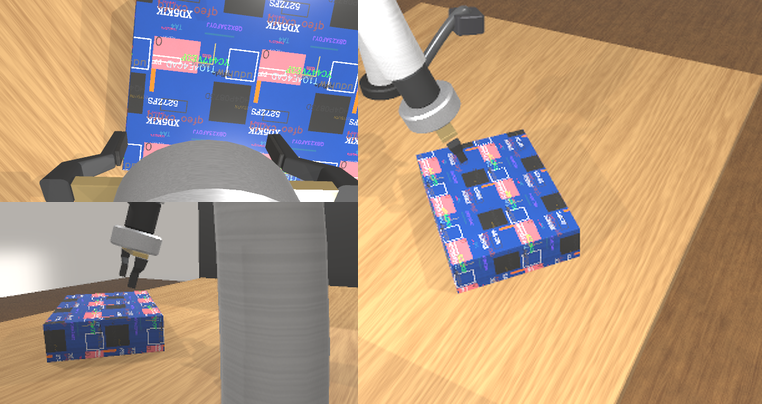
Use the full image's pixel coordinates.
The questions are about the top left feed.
The spot at pixel (4, 70) is how far from the camera (centimetres)? Round it. Return JSON.
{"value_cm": 23}
Distance of the box at (245, 77) from the lens (centimetres)? Round it. Return JSON.
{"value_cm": 19}
From the camera, how far is the spot at pixel (286, 56) (centimetres)? Round it. Return JSON.
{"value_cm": 19}
Is the spot at pixel (320, 50) nearer the camera than the spot at pixel (117, 72), or is it the reverse? Return JSON.
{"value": "spot at pixel (320, 50)"}
Next: the spot at pixel (189, 124) or the spot at pixel (79, 122), which is closer to the camera? Return JSON.
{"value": "spot at pixel (189, 124)"}
Looking at this photo, what's the depth of the spot at pixel (354, 140) (centimetres)? Round it. Return JSON.
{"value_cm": 20}
How far off is the box at (245, 77) from the spot at pixel (117, 72) (centimetres)? Round it. Return JSON.
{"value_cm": 13}
What's the straight distance from the spot at pixel (189, 124) over to the spot at pixel (286, 56) (centimetres)? Round it. Return JSON.
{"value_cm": 10}
